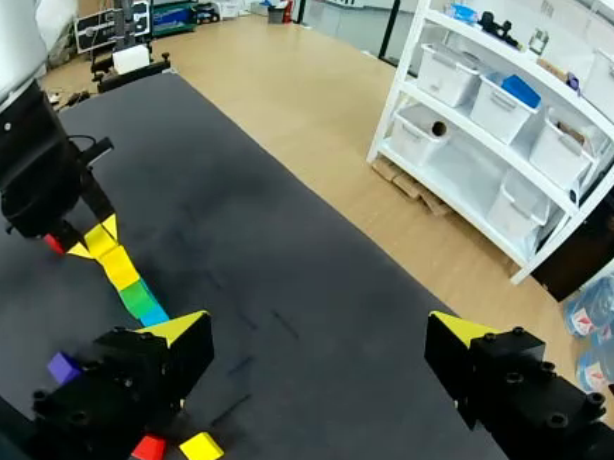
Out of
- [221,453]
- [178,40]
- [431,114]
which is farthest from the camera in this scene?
[178,40]

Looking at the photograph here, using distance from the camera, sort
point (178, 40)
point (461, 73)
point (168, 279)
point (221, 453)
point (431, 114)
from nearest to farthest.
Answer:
1. point (221, 453)
2. point (168, 279)
3. point (461, 73)
4. point (431, 114)
5. point (178, 40)

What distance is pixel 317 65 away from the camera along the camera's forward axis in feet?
8.17

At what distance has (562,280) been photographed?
1.15 meters

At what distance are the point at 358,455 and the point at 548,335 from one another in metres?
1.45

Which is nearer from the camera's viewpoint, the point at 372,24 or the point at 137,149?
the point at 137,149

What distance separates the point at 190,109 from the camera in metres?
0.60

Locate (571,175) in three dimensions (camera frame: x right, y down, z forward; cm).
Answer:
(109.7, -21.4, 86.4)

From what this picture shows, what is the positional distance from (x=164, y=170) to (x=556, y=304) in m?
1.86

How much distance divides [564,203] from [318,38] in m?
3.19

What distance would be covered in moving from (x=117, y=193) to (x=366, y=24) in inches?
133.91

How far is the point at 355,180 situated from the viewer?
1594mm

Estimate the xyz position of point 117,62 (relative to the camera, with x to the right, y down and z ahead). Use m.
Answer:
(-1.443, -1.201, 1.620)

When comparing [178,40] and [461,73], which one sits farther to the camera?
[178,40]

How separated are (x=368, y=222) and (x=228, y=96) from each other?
1374 millimetres

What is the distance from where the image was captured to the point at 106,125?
529 millimetres

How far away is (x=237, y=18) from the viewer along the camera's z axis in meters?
3.21

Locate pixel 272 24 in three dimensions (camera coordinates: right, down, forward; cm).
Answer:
(-50.1, -263.6, 316.8)

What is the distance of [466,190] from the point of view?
1425mm

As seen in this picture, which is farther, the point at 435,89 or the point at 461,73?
the point at 435,89

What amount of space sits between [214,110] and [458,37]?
148.9cm

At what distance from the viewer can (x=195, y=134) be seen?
1.777 ft

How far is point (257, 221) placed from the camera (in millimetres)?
435
